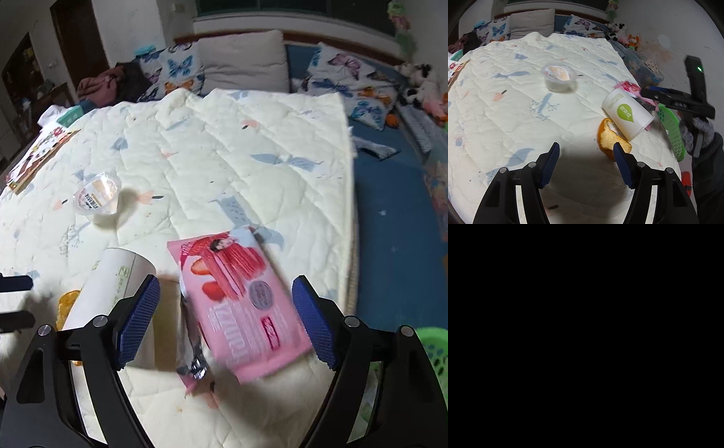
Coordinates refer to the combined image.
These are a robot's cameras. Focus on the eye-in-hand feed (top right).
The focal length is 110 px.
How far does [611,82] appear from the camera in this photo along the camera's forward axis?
0.899 feet

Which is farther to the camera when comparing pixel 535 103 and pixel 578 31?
pixel 578 31

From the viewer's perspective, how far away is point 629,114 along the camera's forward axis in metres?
0.154

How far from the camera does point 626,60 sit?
961 mm

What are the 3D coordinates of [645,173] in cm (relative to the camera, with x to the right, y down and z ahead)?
(4.5, 4.2, 6.2)

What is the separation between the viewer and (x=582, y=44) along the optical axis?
36.8 cm

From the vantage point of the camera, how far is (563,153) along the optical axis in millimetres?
146

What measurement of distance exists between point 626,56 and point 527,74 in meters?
1.094

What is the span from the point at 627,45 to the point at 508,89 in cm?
146.9

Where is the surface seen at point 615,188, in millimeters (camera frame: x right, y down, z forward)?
(48, 111, 136)

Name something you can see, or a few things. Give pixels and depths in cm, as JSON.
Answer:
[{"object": "quilt", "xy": [520, 106], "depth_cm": 16.0}]

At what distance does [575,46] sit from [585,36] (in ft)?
3.569

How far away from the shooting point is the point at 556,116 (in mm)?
173

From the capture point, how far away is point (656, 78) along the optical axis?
2.570 ft

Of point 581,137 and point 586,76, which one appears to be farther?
point 586,76

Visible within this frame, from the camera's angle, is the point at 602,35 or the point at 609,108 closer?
the point at 609,108

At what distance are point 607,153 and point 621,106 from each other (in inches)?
3.04

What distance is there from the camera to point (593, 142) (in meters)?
0.169
